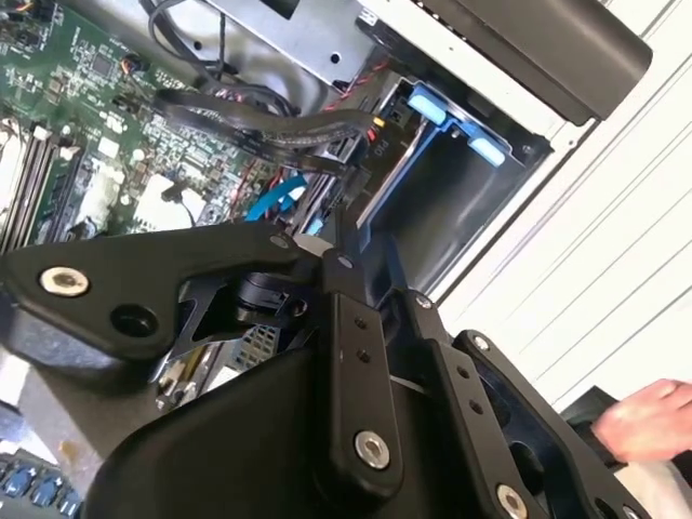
**Is the spot at pixel (221, 328) out past 8 cm from the camera?
[1] Yes
[2] No**
[1]

**How far into the scene is the spot at pixel (444, 313), counting from the camera?
[1] 27.0 cm
[2] 40.8 cm**
[2]

**Let me know the depth of the spot at pixel (623, 149).
[1] 55.6 cm
[2] 33.1 cm**
[2]

